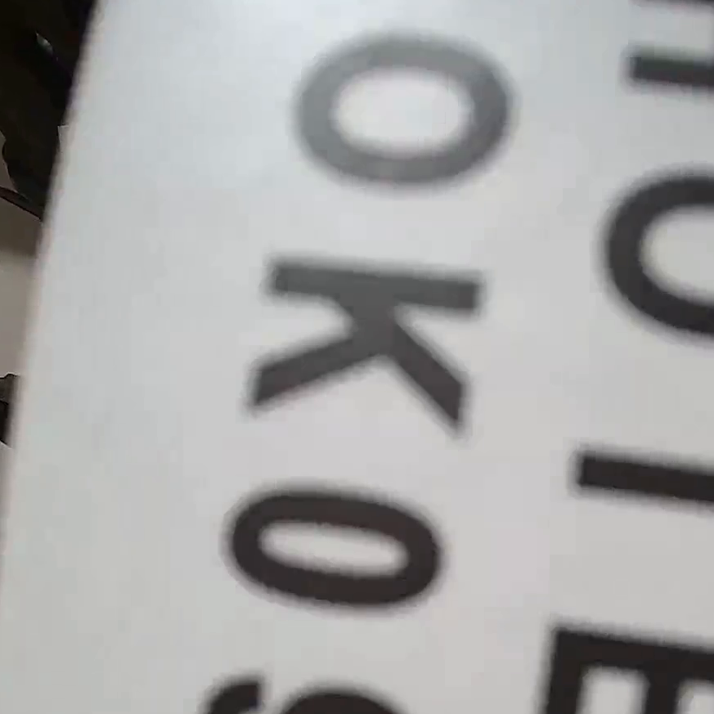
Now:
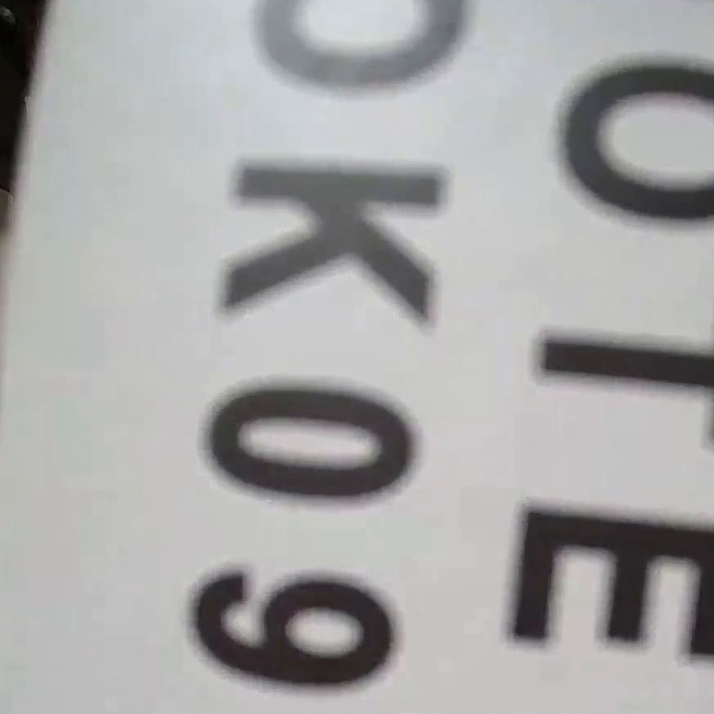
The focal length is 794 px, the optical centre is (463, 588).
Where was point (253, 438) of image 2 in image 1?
moved
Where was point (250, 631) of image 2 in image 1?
moved
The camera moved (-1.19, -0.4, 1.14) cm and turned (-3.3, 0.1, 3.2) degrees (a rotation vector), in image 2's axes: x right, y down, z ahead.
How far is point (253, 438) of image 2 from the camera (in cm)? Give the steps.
In image 1: it moved, so can't triangulate
Depth by eye ~ 5.3 cm
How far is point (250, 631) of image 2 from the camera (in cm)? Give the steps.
In image 1: it moved, so can't triangulate
Depth by eye ~ 5.3 cm
